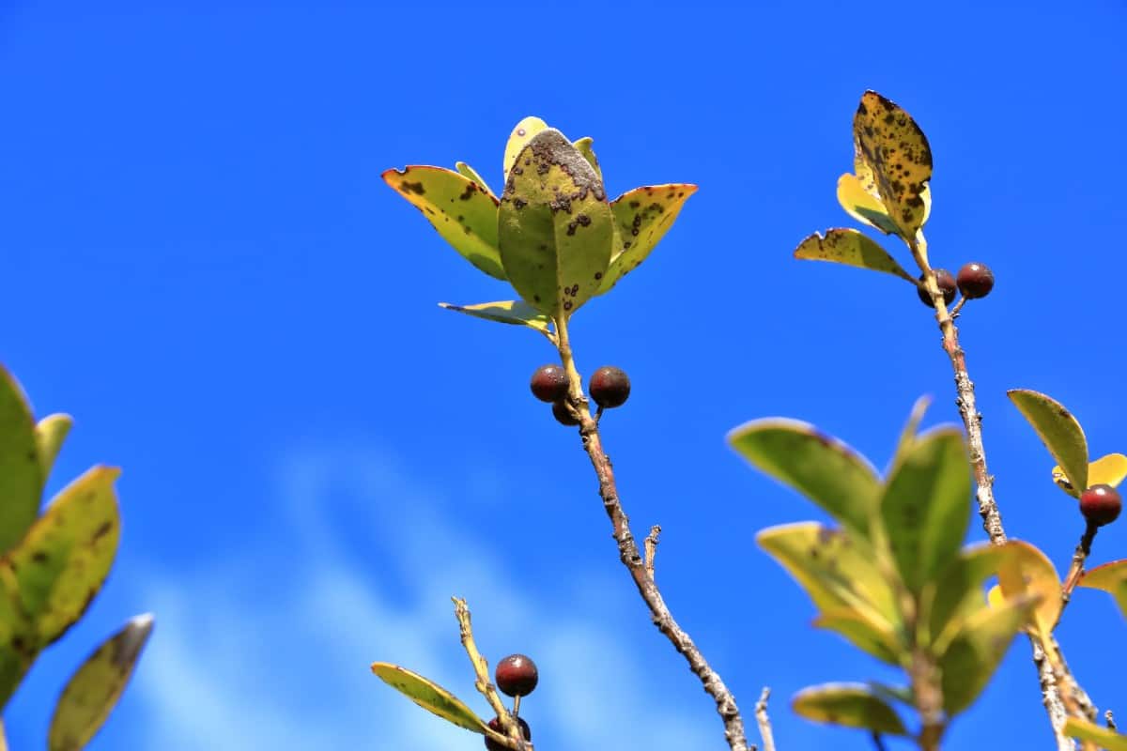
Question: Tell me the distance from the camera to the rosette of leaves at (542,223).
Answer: 16.9 inches.

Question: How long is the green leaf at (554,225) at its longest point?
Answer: 1.8 inches.

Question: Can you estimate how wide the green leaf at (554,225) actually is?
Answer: 1.1 inches.

